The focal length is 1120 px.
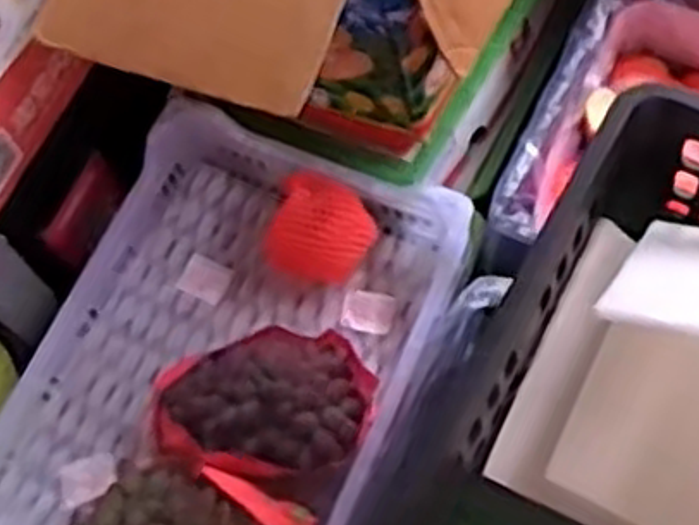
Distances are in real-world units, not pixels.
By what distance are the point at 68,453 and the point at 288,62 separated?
1.524 ft

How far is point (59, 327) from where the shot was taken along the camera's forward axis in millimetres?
1073

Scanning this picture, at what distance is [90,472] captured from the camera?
1058mm

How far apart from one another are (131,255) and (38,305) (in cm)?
11.5

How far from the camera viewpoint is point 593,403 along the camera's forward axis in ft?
2.511

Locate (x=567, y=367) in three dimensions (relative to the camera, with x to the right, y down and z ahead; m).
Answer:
(0.151, 0.072, 0.782)

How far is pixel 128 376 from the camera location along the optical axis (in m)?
1.100

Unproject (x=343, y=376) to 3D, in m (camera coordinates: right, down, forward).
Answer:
(-0.005, 0.097, 0.982)

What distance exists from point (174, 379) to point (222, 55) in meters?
0.332

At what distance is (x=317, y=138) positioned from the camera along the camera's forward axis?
43.44 inches

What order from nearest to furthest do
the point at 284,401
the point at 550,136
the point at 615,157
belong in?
1. the point at 615,157
2. the point at 284,401
3. the point at 550,136

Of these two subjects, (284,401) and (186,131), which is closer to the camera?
(284,401)

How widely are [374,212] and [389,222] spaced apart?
0.061ft

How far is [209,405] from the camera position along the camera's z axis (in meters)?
0.989

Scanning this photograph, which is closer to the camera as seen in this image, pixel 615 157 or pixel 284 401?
pixel 615 157

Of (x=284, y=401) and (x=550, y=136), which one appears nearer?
(x=284, y=401)

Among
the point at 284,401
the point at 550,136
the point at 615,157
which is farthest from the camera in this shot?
the point at 550,136

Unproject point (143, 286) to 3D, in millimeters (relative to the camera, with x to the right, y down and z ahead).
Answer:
(-206, 23, 1131)

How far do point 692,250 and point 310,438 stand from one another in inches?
14.41

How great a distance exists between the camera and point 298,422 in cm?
94.9

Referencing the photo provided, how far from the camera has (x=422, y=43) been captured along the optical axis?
96.8 centimetres

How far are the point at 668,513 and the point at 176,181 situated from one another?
0.595 meters

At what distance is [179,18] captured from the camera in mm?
884
